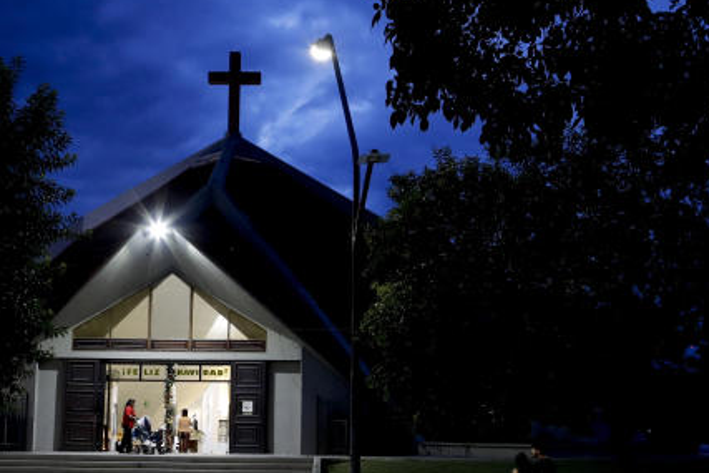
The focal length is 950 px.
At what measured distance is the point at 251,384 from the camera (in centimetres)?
3141

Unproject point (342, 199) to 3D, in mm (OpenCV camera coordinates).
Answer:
(-684, -1947, 52042)

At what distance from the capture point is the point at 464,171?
36.4ft

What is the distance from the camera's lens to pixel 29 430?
99.7 feet

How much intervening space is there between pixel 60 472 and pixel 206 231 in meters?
14.8

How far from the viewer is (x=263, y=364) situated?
3164cm

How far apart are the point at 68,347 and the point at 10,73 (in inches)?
897

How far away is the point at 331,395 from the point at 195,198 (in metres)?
13.8

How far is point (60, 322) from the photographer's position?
3185 centimetres

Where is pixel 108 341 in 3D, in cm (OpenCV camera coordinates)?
(-826, 352, 3156)

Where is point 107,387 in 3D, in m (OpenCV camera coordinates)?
(-8.32, 5.08, 31.53)

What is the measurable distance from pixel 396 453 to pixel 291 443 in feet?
22.3

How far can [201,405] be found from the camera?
34364mm

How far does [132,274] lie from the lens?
107 feet

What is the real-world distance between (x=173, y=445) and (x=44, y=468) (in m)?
5.81

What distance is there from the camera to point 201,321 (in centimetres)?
3225

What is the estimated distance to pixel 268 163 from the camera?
170 feet
